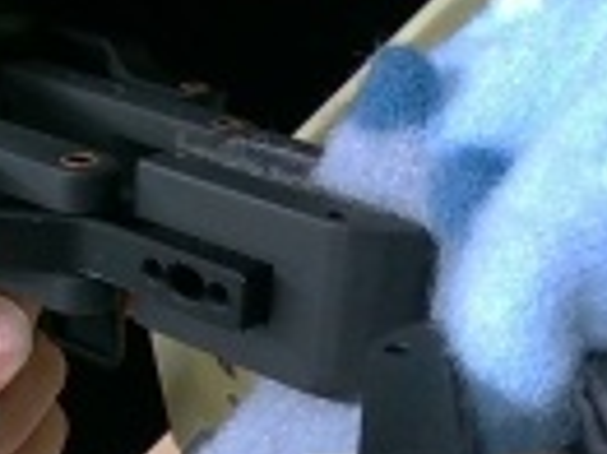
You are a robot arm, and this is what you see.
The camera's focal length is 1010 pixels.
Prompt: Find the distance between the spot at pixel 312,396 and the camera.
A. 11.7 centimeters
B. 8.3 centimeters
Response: A

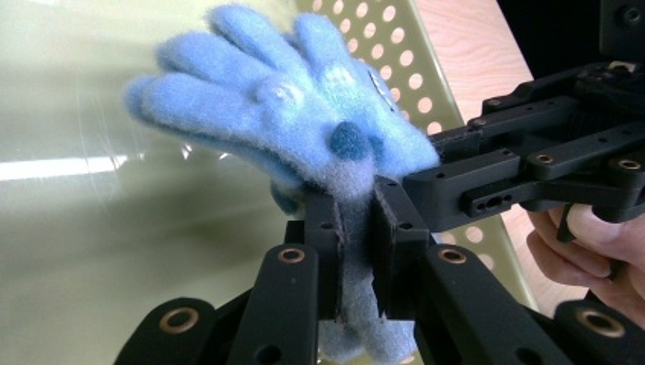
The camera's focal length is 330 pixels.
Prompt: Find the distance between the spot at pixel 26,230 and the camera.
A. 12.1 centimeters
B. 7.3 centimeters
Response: A

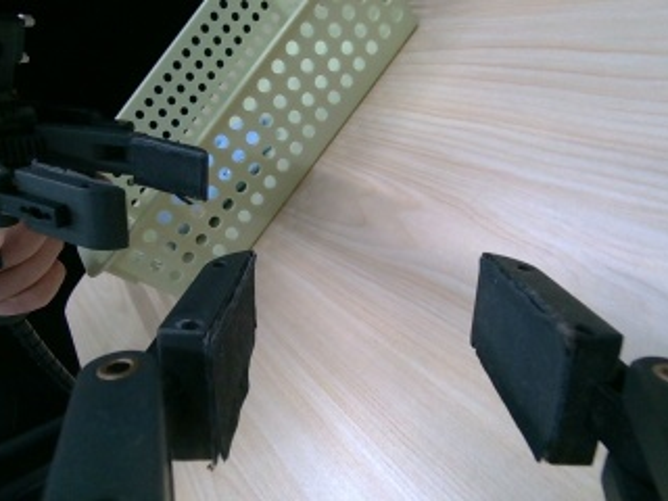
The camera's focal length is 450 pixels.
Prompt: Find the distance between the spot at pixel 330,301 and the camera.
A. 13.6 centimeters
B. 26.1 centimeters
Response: B

